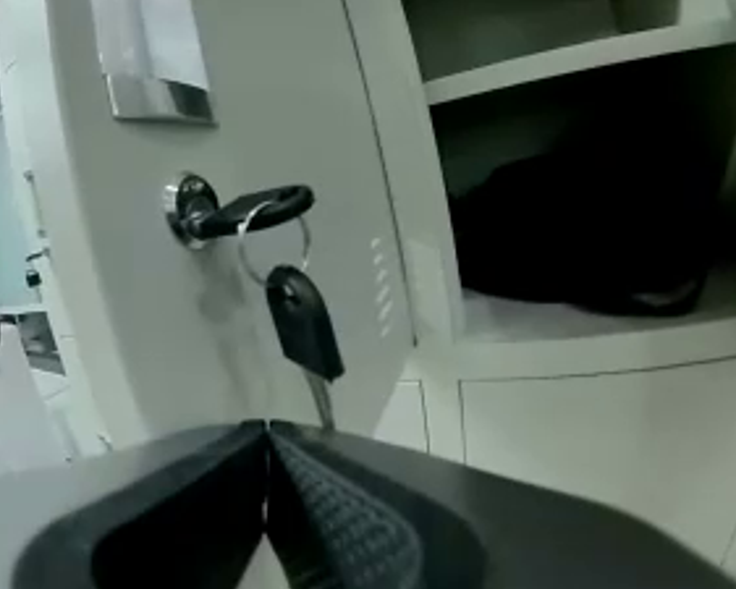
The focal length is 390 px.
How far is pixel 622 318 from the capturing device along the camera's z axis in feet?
1.014

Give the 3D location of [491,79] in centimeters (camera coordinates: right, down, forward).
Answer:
(10.4, -16.4, 28.9)

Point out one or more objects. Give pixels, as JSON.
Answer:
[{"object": "key fob", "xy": [302, 323]}]

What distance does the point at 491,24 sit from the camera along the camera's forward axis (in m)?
0.522

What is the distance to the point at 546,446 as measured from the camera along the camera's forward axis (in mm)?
326

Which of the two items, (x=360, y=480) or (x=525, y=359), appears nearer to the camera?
(x=360, y=480)

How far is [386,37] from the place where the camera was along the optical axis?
0.842ft

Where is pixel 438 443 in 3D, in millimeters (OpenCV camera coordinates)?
(64, 131, 355)

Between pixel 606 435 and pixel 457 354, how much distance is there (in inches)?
5.47

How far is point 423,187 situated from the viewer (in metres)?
0.289

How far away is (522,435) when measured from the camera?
0.329 metres

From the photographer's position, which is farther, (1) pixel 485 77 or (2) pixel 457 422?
(2) pixel 457 422

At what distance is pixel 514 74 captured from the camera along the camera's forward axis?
28.4cm

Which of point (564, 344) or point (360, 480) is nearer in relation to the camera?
point (360, 480)

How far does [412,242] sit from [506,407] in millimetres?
153

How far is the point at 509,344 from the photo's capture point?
0.308 m

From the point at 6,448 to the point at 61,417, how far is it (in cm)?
31.7

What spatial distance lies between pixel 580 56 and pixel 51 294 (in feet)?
2.374
